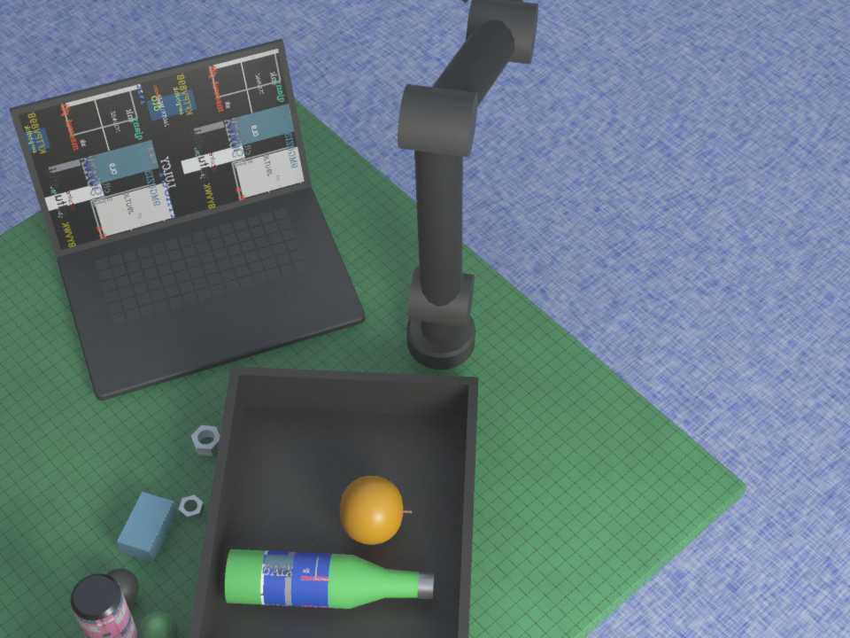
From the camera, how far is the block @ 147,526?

5.6 feet.

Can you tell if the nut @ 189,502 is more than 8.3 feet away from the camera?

Nope.

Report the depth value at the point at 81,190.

6.3 feet.

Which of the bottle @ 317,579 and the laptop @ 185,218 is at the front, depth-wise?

The bottle.

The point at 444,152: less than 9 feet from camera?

Yep.

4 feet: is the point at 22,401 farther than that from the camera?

Yep.

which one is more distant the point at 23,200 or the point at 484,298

The point at 23,200.

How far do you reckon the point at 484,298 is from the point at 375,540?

1.3 feet.

